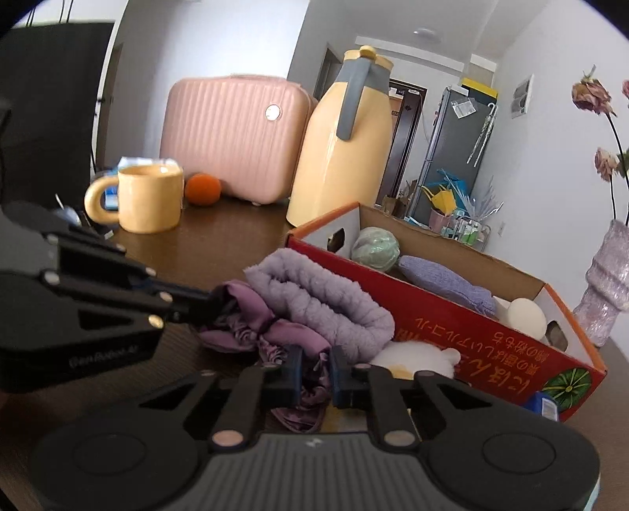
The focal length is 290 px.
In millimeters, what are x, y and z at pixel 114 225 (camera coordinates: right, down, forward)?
(-278, -80, 329)

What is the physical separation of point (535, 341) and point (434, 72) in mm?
4857

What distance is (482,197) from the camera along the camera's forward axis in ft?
7.125

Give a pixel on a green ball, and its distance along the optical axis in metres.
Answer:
(376, 250), 0.365 metres

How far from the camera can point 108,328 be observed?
0.296ft

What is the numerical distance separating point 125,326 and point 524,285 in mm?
472

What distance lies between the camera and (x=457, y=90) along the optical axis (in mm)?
2217

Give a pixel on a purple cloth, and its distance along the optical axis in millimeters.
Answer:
[444,283], 328 millimeters

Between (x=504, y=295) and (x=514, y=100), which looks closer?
(x=504, y=295)

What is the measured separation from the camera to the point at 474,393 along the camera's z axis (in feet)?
0.272

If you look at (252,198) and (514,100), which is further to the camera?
(514,100)

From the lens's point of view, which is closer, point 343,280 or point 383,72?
point 343,280

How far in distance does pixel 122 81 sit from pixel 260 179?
4.215 metres

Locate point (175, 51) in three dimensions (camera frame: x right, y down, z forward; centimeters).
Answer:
(-165.2, -272.3, 232.8)

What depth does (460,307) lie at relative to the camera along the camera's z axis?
196mm

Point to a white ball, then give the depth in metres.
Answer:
(527, 318), 0.277 metres

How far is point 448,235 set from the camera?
6.831 ft

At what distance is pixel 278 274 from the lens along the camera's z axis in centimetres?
18.9

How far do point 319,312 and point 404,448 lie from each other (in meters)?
0.125

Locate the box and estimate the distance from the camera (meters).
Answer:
[452,311], 0.199 meters

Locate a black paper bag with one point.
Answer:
(51, 110)

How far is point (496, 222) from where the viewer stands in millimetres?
1704
